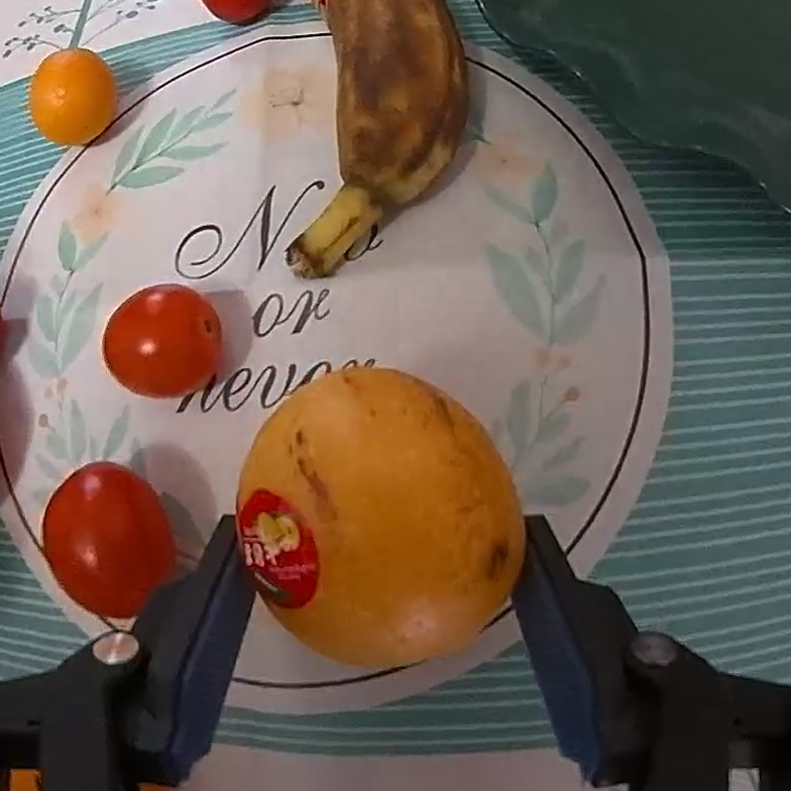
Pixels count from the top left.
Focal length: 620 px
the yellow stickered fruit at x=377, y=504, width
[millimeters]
45 mm
